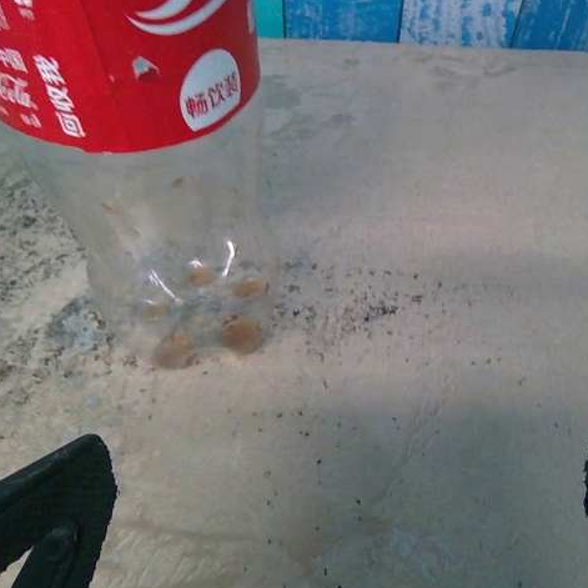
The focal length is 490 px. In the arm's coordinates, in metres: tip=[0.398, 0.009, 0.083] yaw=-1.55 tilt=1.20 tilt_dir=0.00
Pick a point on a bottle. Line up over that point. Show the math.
Bottle: at (124, 96)
Where the gripper would land: (337, 557)
Gap right in the image ≈ -0.049 m
Gap up in the image ≈ 0.060 m
Image right, in the arm's axes = (cos(yaw), sin(yaw)) = (cos(-1.55), sin(-1.55)) = (0.021, -1.000)
Image up, in the arm's axes = (-sin(yaw), cos(yaw)) = (1.000, 0.021)
Move = gap right × image right + gap up × image up = -0.049 × (0.021, -1.000) + 0.060 × (1.000, 0.021) = (0.059, 0.050) m
Goal = tip + move = (0.398, 0.009) + (0.059, 0.050) = (0.457, 0.059) m
Distance to move = √(0.059² + 0.050²) = 0.077 m
Already lined up (within 0.02 m)? 0.077 ≥ 0.02, so no
